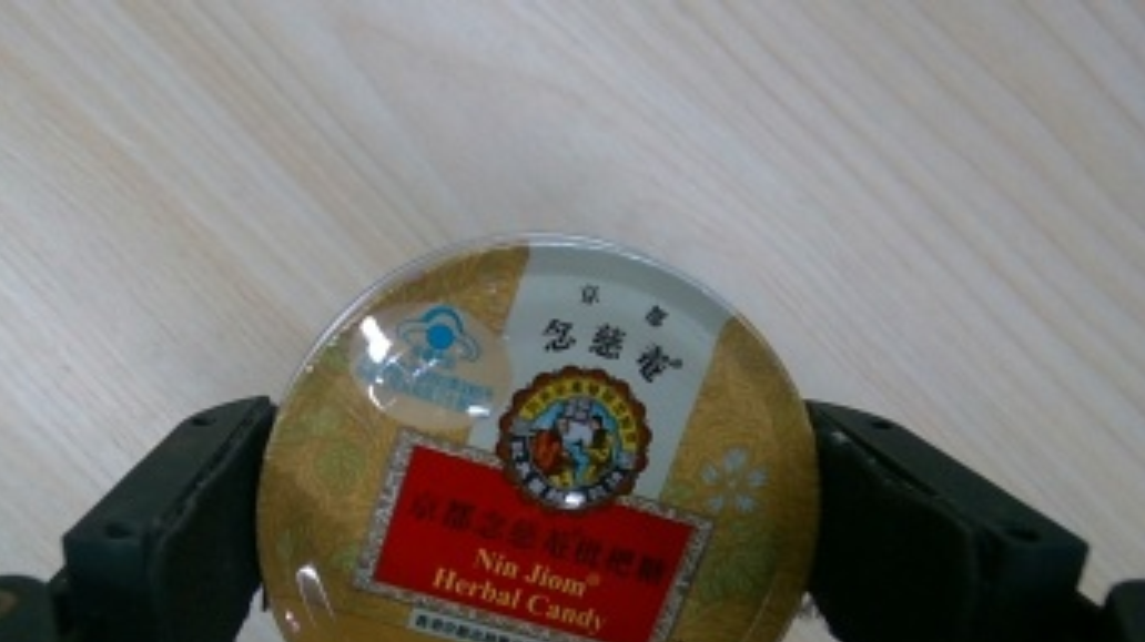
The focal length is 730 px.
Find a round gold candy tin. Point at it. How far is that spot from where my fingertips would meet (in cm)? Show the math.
Where the fingertips would meet: at (525, 440), depth: about 11.2 cm
Round gold candy tin: at (540, 480), depth: about 7.6 cm
Forward = object depth - fingertip depth = 7.6 - 11.2 = -3.6 cm
Right of the fingertips: about -0.1 cm
Down from the fingertips: about 0.2 cm
Distance = sqrt(forward^2 + right^2 + down^2) = sqrt((-3.6)^2 + (-0.1)^2 + 0.2^2) = 3.6 cm
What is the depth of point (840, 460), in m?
0.080
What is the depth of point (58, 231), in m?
0.149
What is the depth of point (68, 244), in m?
0.149
